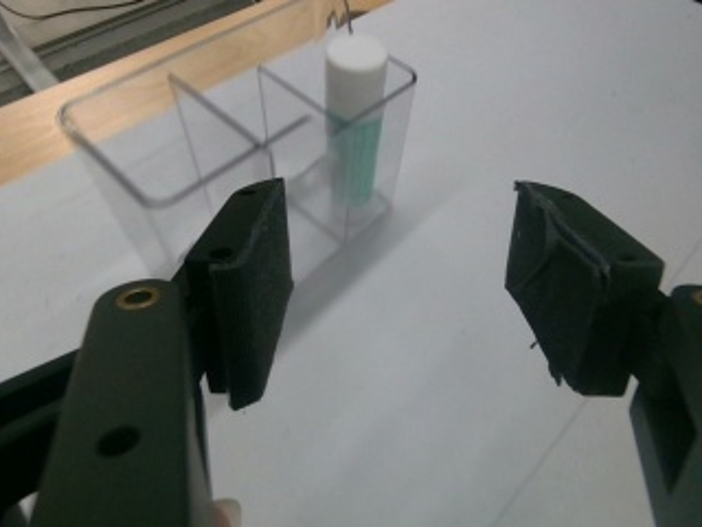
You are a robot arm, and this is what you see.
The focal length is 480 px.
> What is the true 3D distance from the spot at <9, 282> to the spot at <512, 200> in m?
0.269 m
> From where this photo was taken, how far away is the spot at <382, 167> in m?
0.243 m
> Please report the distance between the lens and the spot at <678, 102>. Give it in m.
0.341 m
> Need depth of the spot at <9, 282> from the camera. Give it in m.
0.237 m
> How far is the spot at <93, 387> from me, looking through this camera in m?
0.061 m
